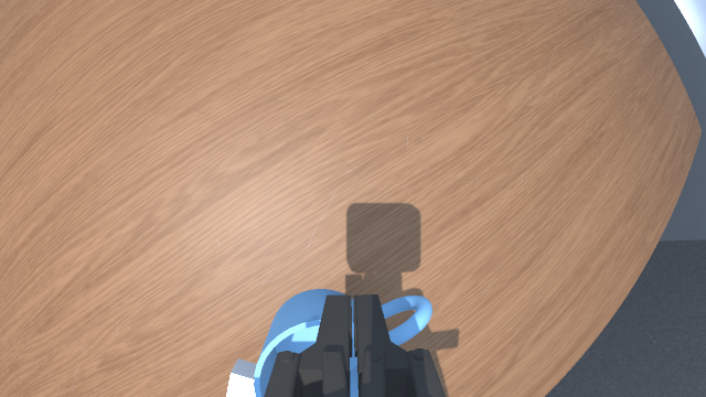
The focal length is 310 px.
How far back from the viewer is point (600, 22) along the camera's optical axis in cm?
31.8

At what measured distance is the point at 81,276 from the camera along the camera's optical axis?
194 mm

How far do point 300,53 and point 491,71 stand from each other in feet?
0.591

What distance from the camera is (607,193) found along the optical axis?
27.8 centimetres

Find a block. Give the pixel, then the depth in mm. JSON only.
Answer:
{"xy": [242, 379], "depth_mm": 183}

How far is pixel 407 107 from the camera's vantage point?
9.82 inches

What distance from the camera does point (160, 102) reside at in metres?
0.220

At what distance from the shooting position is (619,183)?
284 millimetres

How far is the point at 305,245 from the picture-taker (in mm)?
226

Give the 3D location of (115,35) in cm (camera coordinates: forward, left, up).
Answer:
(21.7, 23.4, 16.0)

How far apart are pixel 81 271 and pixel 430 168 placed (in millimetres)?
314

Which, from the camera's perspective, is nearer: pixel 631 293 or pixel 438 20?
pixel 438 20

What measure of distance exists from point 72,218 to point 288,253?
202 millimetres

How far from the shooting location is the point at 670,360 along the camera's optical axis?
317mm

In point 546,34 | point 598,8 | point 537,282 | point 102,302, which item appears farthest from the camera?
point 598,8

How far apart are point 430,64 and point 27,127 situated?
0.416 m

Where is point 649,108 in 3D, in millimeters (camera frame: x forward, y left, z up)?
(316, -456, 139)

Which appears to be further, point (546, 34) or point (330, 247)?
point (546, 34)
